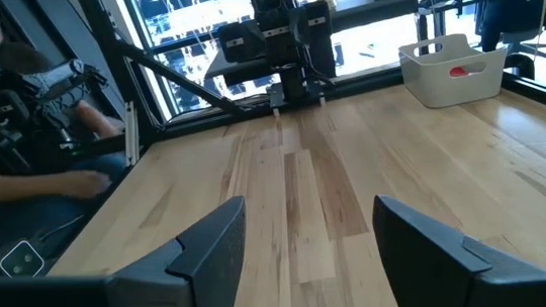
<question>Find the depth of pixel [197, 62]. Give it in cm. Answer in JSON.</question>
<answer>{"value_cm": 366.5}</answer>
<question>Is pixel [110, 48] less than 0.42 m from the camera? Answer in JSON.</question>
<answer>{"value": false}</answer>
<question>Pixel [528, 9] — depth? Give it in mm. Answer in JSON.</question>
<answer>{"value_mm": 1988}</answer>
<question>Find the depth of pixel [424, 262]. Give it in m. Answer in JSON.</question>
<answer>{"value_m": 0.073}</answer>
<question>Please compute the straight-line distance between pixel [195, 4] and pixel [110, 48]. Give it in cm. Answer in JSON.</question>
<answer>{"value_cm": 308.1}</answer>
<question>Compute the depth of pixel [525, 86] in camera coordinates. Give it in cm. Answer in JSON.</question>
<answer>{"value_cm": 52.0}</answer>
